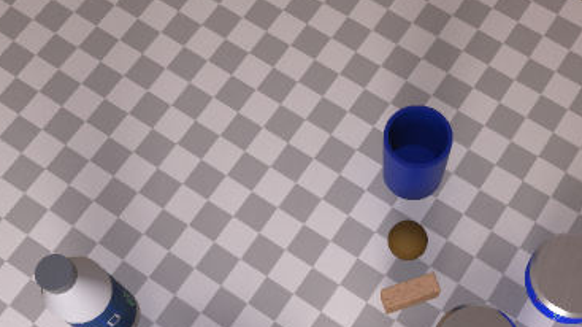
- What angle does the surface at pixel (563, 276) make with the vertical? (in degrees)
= 90
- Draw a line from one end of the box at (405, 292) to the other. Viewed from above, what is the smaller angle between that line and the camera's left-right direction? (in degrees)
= 17
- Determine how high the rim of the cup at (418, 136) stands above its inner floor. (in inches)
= 3
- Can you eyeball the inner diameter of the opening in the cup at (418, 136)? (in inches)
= 2
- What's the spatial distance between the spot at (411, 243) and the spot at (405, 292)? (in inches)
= 2
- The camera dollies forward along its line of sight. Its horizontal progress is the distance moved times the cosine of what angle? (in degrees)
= 67
